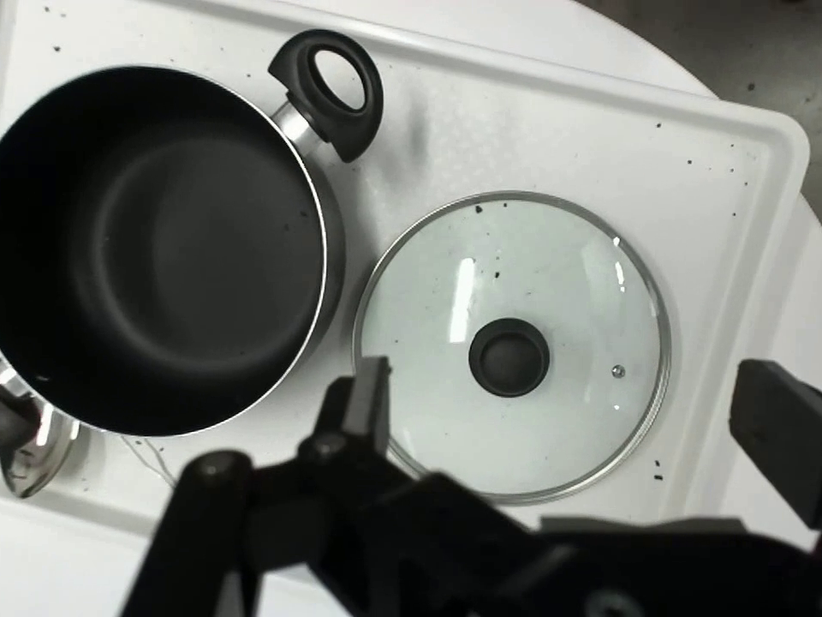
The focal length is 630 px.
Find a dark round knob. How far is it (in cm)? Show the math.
Pixel: (509, 352)
Edge pixels: (468, 357), (549, 357)
Size in pixels = 549 - 468 = 81 px
Physical size ~ 5.7 cm
Distance from the camera = focal length * physical size / size in pixels = 630 * 5.7 / 81 = 44.3 cm
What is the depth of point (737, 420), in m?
0.161
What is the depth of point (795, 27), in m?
1.181
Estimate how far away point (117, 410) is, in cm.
45.3
